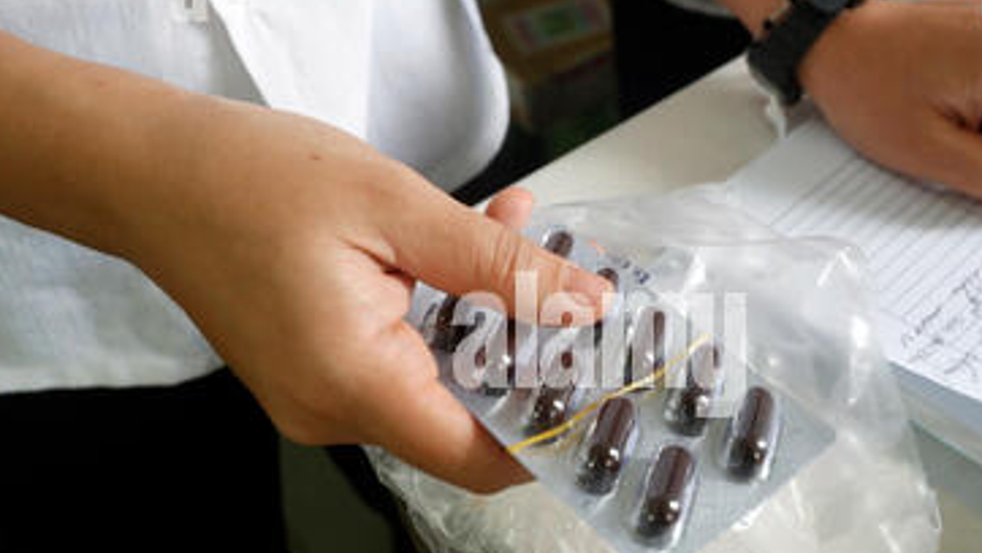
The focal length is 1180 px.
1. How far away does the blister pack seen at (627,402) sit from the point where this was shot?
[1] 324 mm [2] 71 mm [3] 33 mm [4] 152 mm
1
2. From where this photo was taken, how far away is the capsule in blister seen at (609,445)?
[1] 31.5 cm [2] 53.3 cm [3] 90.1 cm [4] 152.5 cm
1
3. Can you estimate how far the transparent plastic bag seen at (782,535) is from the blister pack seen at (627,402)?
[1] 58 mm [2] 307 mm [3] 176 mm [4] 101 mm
1
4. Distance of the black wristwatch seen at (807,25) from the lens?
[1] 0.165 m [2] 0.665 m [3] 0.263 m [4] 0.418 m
4
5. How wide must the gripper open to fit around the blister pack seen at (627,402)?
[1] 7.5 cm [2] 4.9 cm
1
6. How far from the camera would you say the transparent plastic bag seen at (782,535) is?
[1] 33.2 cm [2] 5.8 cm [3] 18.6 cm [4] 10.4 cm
1
